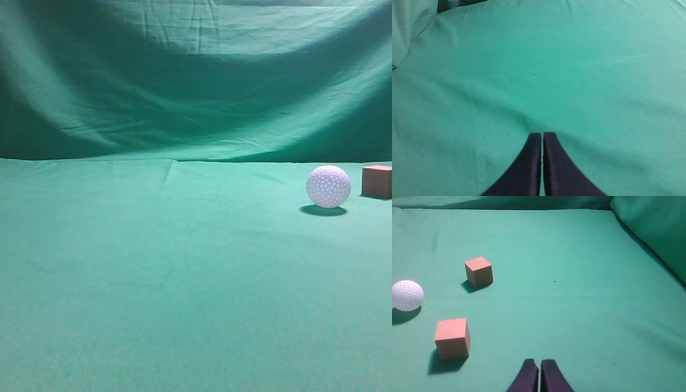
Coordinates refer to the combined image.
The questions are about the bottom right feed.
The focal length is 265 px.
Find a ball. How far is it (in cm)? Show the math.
Pixel: (406, 294)
Endpoints: (407, 280), (407, 311)
Apparent size = 311 - 280 = 31 px
Physical size ~ 3.9 cm
Depth = focal length * physical size / apparent size = 265 * 3.9 / 31 = 33.3 cm
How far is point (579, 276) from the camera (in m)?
0.416
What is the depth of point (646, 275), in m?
0.415
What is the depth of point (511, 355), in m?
0.291
